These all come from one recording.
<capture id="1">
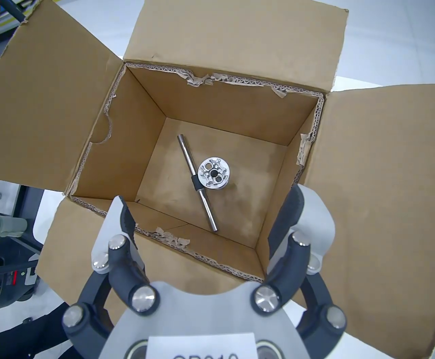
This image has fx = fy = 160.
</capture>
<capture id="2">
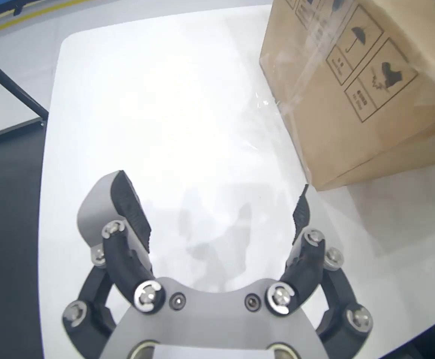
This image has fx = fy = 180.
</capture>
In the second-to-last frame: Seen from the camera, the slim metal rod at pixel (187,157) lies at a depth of 36.1 cm.
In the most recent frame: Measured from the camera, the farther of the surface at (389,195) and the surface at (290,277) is the surface at (389,195).
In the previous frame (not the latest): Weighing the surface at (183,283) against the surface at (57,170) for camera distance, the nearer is the surface at (183,283).
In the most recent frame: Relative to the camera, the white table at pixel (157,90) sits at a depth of 27.3 cm.
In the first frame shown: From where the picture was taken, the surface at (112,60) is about 23.4 cm away.
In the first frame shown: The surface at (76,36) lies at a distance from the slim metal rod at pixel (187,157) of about 24.8 cm.
